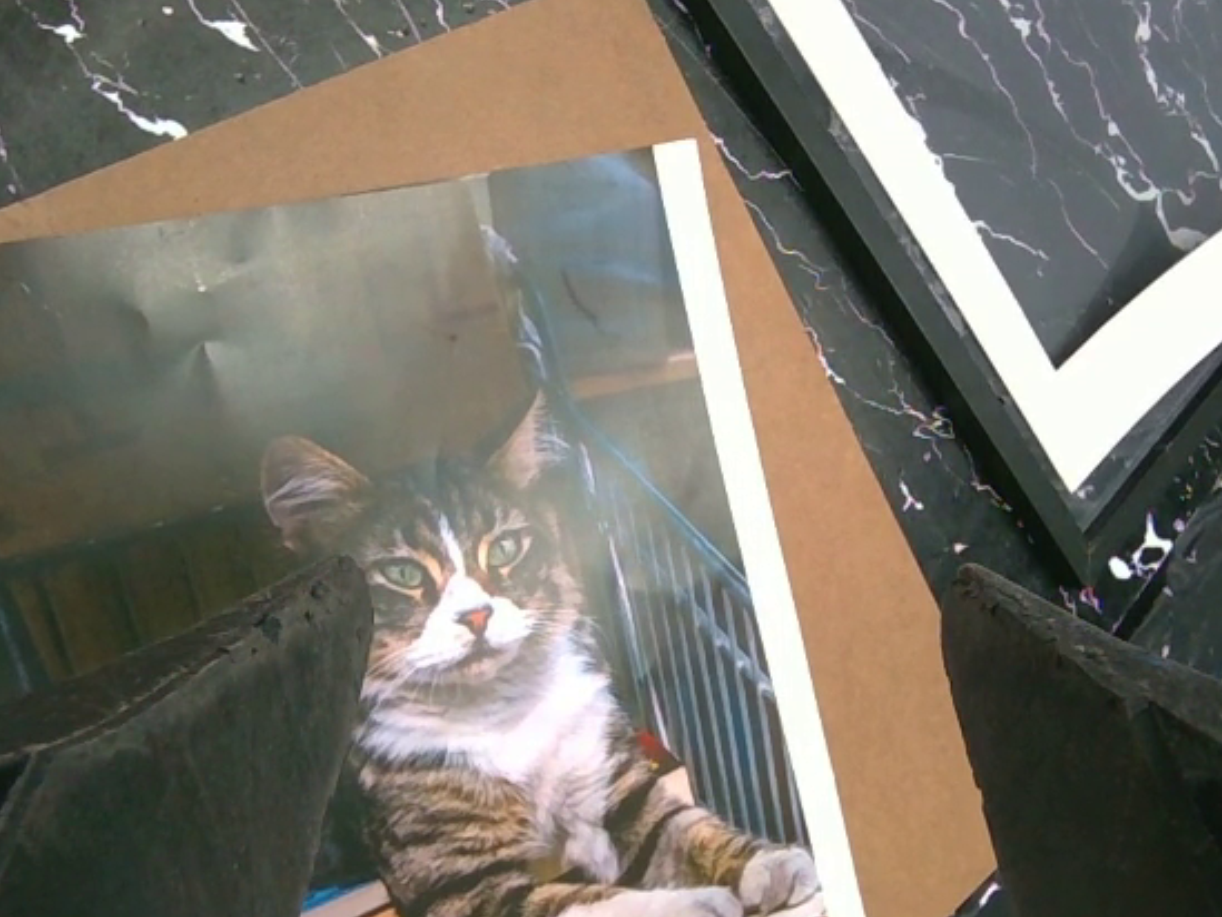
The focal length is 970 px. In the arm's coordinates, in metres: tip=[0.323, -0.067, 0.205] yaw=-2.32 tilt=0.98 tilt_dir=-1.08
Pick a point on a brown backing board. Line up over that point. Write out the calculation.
Brown backing board: pixel (544, 85)
Going straight down, the gripper lands at: (414, 526)
Offset right in the image ≈ 0.044 m
Offset up in the image ≈ 0.154 m
Image right, in the arm's axes = (cos(yaw), sin(yaw)) = (cos(-2.32), sin(-2.32)) = (-0.681, -0.732)
Image up, in the arm's axes = (-sin(yaw), cos(yaw)) = (0.732, -0.681)
Move = offset right × image right + offset up × image up = 0.044 × (-0.681, -0.732) + 0.154 × (0.732, -0.681) = (0.083, -0.137) m
New position = tip + move = (0.323, -0.067) + (0.083, -0.137) = (0.406, -0.204) m
Distance to move = √(0.083² + (-0.137)²) = 0.160 m
Lined up before the move (within 0.02 m)? 0.160 ≥ 0.02, so no
